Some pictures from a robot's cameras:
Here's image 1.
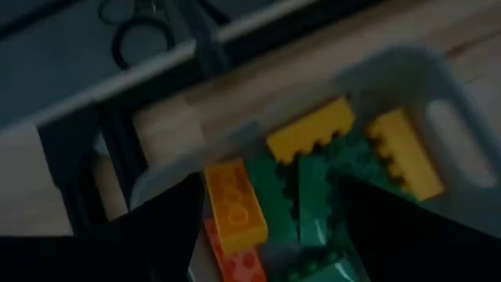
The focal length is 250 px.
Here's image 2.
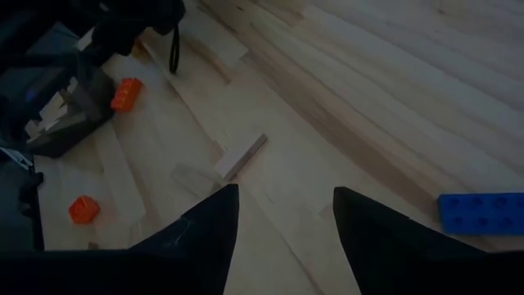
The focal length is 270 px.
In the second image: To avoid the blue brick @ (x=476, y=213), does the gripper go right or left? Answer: left
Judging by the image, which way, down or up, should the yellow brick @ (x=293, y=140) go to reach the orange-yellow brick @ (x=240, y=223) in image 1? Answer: down
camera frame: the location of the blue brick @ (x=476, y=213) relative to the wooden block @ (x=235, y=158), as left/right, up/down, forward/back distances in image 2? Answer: 21.3 cm right / 4.1 cm down / 12.7 cm back
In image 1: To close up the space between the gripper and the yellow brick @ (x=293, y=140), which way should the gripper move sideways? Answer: right
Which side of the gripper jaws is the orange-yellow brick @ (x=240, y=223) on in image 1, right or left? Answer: left
